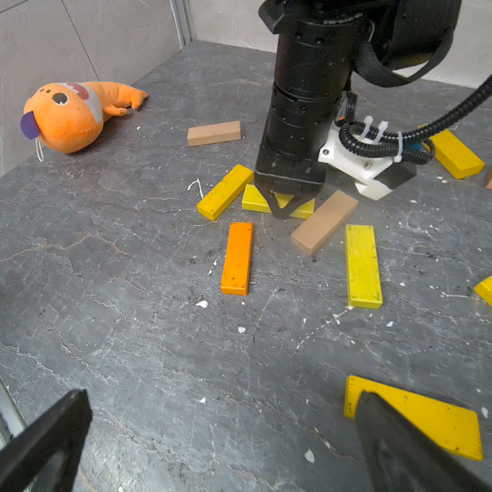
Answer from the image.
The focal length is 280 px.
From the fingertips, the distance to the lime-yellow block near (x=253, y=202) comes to 27.5 cm.
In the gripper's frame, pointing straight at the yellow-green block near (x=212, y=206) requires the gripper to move down.
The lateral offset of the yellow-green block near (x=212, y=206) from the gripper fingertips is 2.2 cm to the left.
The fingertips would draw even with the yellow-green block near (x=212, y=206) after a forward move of 28.8 cm.
